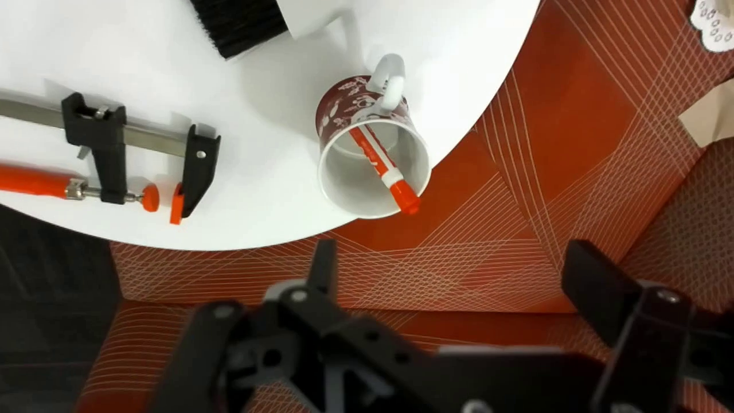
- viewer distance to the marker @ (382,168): 354 mm.
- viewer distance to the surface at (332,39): 362 mm.
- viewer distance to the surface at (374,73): 367 mm.
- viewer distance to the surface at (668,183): 923 mm.
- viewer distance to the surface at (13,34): 331 mm.
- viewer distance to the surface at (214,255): 847 mm.
